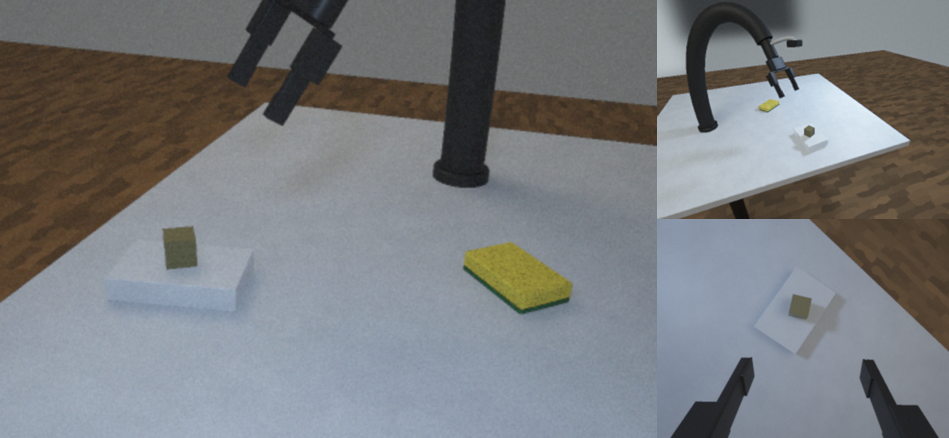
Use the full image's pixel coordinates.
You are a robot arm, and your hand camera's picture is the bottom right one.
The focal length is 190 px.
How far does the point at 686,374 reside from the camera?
0.36 m

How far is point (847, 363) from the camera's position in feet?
1.28

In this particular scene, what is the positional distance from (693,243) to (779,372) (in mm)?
307

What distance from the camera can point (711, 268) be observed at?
14.96 inches

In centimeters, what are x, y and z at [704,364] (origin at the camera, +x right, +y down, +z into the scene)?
(-18.6, 6.9, 36.4)

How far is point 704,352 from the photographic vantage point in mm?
366

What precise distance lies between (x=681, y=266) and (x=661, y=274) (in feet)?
0.13

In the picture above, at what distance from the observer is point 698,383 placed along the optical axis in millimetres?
361

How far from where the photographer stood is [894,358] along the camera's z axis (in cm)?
39.9

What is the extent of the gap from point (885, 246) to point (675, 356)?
1.43 metres

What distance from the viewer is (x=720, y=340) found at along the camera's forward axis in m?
0.37

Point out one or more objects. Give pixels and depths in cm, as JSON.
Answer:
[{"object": "cube", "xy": [800, 306], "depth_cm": 32.7}, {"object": "box", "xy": [779, 308], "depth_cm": 35.7}]

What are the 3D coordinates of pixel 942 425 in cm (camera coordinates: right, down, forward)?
(29.6, 20.7, 39.7)

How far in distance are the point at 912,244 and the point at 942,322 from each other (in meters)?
0.60

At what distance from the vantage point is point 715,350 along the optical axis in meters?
0.37
